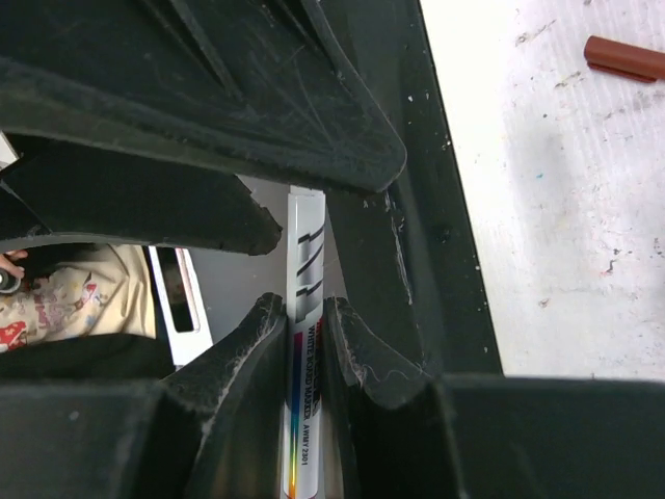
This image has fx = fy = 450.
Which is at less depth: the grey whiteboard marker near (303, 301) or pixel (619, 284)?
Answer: the grey whiteboard marker near (303, 301)
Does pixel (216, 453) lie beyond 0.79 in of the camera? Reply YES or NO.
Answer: YES
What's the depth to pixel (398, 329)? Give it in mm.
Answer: 371 mm
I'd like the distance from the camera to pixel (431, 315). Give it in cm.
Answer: 34.5 cm
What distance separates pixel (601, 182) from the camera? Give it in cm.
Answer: 24.9 cm
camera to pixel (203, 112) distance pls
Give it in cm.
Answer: 7.5 cm
